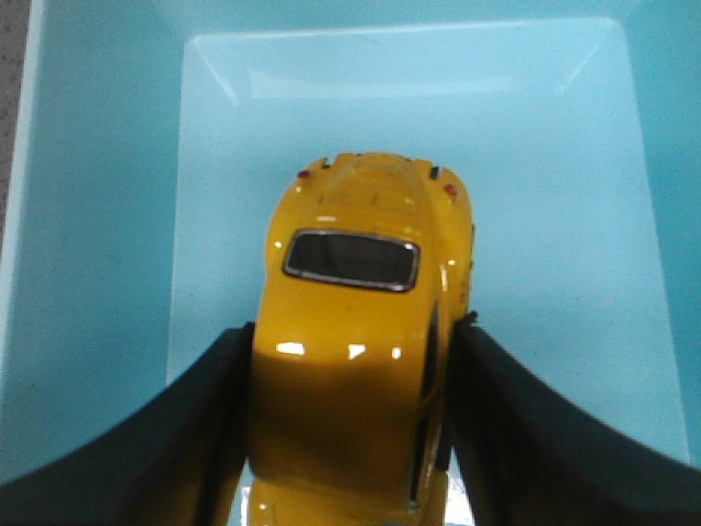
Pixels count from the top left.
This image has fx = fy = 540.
Is the point at <262, 472> or the point at <620, 214> the nearer one?
[A] the point at <620, 214> [B] the point at <262, 472>
B
Is the point at <61, 215> or the point at <229, 144> the nearer one?
[A] the point at <61, 215> [B] the point at <229, 144>
A
Is the point at <490, 410> or the point at <513, 54> the nearer one?
[A] the point at <513, 54> [B] the point at <490, 410>
B
How far does the point at <102, 441> lie from the point of view of this shot?
[A] 7.4 cm [B] 3.5 cm [C] 1.6 cm
A
Compute the norm of the vector from the point at <620, 214> to the point at <490, 410>.
[A] 9.0 cm [B] 19.0 cm
B
